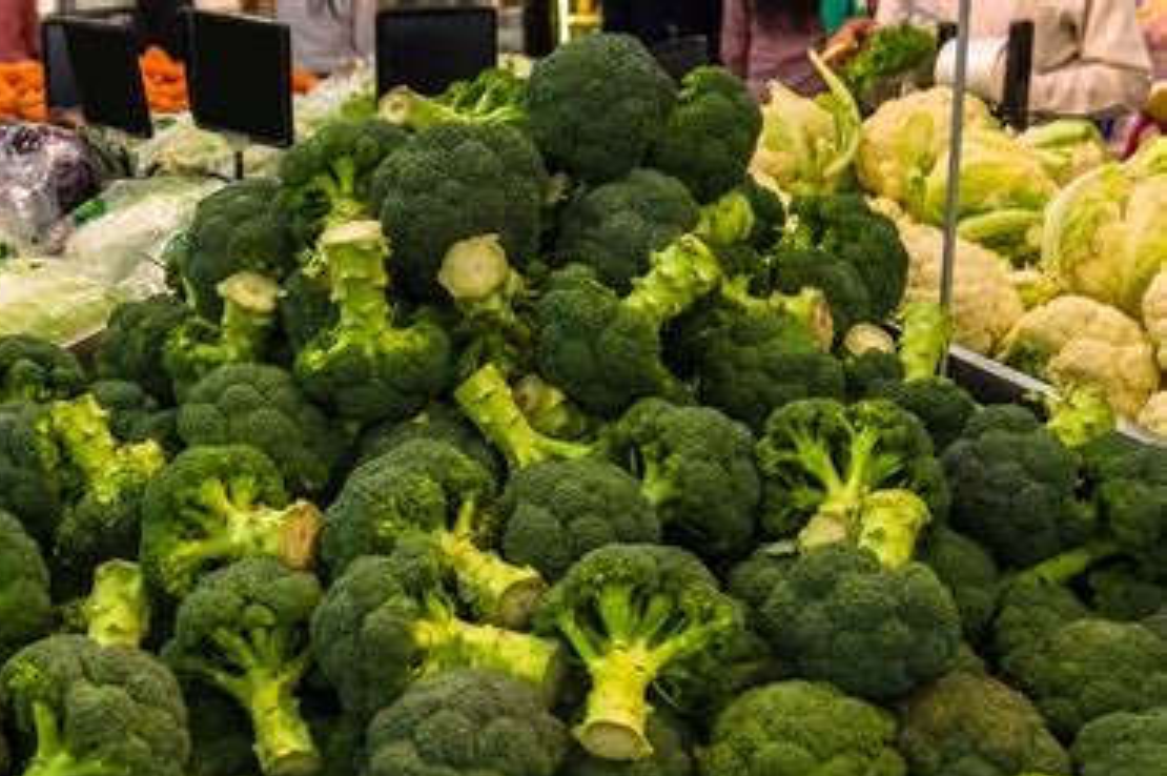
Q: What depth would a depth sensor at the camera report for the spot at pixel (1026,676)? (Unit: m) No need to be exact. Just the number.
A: 1.7
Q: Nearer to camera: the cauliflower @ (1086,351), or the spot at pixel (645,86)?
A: spot at pixel (645,86)
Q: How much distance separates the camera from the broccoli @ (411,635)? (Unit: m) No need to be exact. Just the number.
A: 1.6
